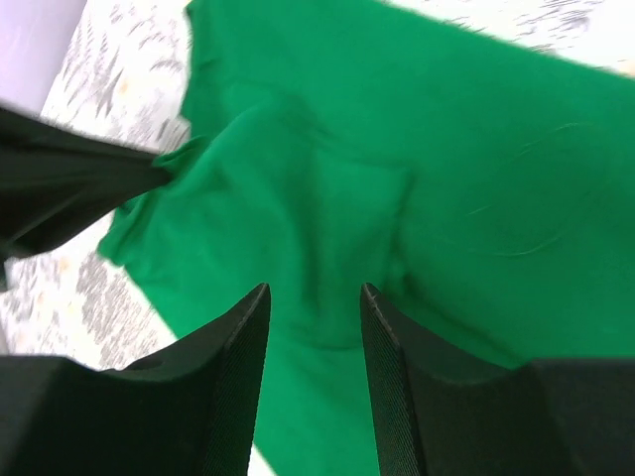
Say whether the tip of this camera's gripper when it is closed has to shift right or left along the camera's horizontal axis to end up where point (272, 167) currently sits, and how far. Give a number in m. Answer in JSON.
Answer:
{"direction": "left", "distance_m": 0.021}

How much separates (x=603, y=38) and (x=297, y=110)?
0.14 m

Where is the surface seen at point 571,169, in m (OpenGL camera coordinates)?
(0.096, 0.028, -0.145)

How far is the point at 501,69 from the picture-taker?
16.1cm

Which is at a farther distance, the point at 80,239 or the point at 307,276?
the point at 80,239

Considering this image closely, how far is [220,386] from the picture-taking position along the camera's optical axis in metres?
0.07

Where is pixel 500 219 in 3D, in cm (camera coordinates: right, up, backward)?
(7.4, 0.9, -15.8)

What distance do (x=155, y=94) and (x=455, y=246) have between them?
0.26 m

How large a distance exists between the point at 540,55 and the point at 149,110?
0.899 feet

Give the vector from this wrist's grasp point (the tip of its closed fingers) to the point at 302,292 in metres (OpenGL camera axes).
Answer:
(-0.007, -0.006, -0.048)

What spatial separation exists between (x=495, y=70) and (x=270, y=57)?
124 millimetres

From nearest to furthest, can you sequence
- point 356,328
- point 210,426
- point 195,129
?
point 210,426
point 356,328
point 195,129

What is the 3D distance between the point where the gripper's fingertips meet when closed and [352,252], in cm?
4.9

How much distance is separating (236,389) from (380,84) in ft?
0.52

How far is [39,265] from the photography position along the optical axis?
16.42 inches

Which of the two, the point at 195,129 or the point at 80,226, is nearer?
the point at 80,226

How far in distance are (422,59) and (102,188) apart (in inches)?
6.59

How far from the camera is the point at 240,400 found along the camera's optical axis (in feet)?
0.30

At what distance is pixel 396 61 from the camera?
18.6 cm

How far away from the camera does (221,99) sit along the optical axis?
0.25 meters

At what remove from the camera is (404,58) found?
18.4 cm

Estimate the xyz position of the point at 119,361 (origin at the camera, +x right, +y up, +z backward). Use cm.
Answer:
(-16.6, -10.0, -32.3)

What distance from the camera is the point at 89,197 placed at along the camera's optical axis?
0.20 m

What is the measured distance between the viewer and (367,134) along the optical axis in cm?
19.2

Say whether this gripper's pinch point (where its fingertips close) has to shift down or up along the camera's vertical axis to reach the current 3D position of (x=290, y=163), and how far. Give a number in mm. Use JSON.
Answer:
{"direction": "up", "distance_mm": 59}

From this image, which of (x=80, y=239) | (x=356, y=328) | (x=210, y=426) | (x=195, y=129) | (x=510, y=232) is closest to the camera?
(x=210, y=426)

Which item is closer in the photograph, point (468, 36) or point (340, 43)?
point (468, 36)
